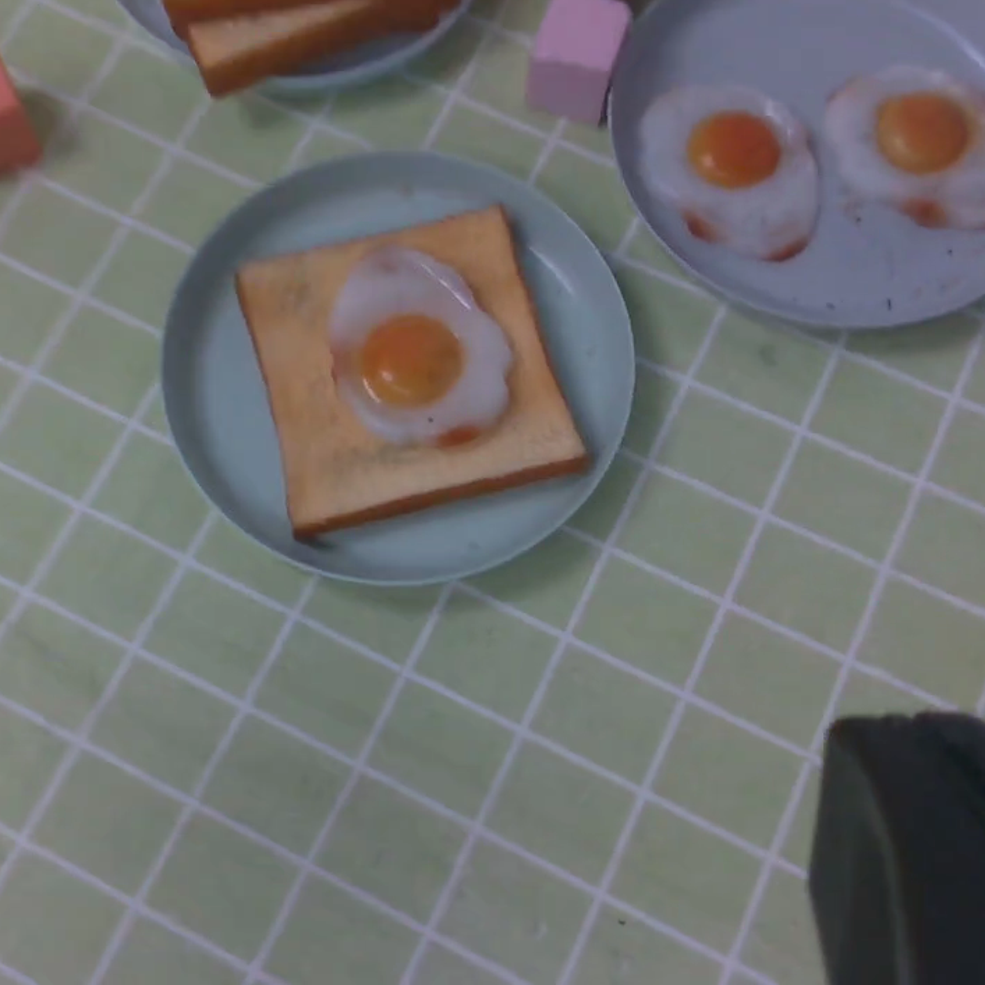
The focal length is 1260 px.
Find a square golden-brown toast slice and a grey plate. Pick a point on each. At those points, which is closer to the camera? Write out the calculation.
Square golden-brown toast slice: at (361, 478), depth ≈ 47.8 cm
Grey plate: at (374, 192), depth ≈ 53.8 cm
Compare the depths: 47.8 < 53.8
Answer: square golden-brown toast slice
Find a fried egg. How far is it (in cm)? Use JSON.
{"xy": [918, 144], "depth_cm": 53.5}
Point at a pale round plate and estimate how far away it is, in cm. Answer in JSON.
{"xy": [381, 56], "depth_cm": 55.6}
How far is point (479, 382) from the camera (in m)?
0.481
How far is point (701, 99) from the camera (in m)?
0.550
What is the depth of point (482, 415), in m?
0.478
